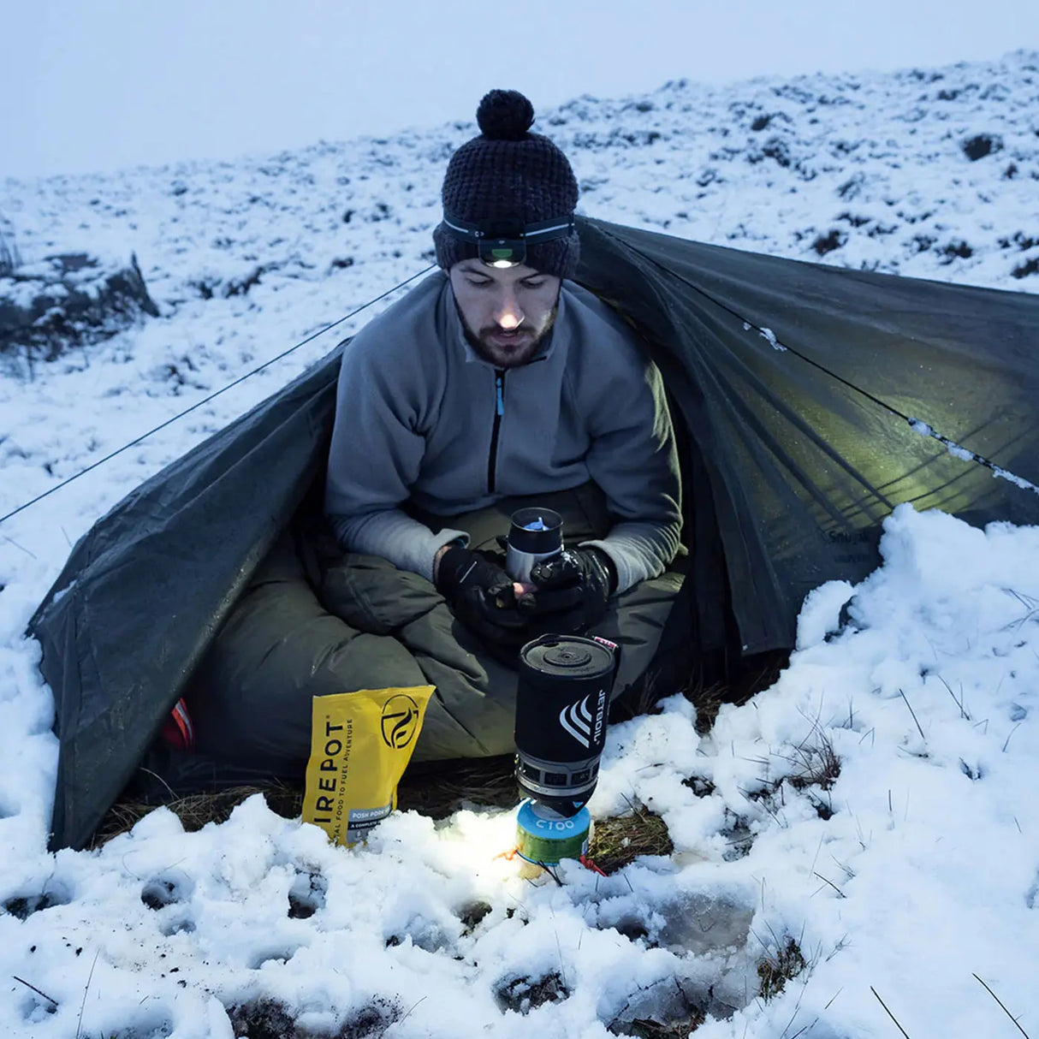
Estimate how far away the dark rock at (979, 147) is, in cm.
818.0
